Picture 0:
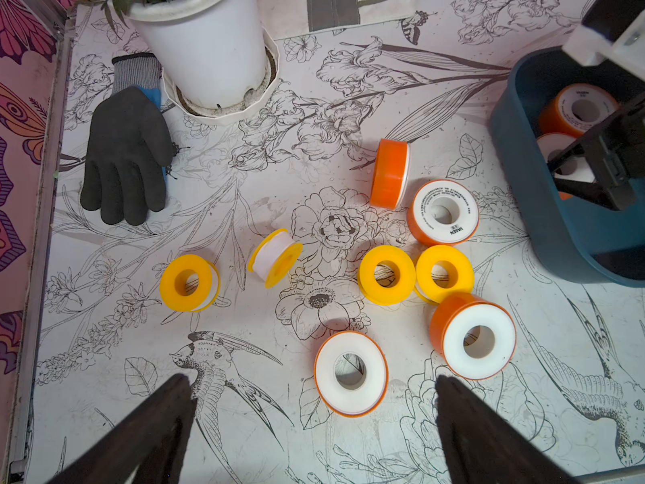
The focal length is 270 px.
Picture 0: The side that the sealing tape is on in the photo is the left.
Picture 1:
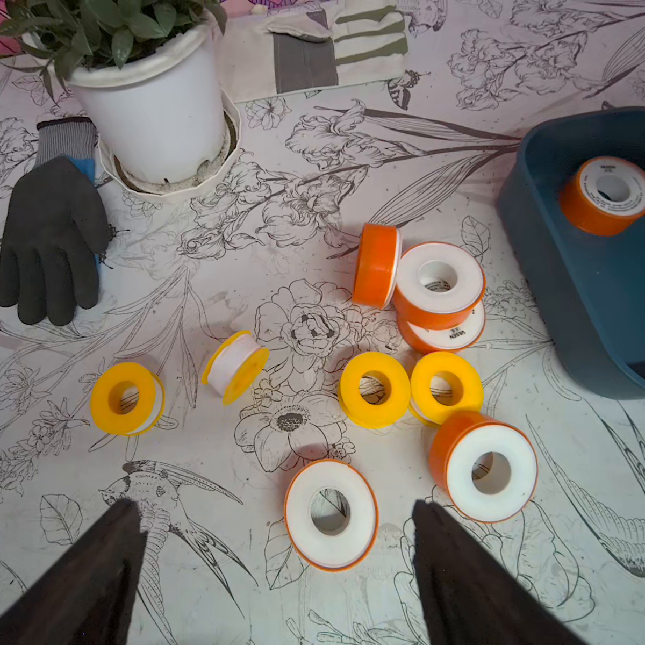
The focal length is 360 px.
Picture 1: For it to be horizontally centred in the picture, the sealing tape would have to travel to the left.
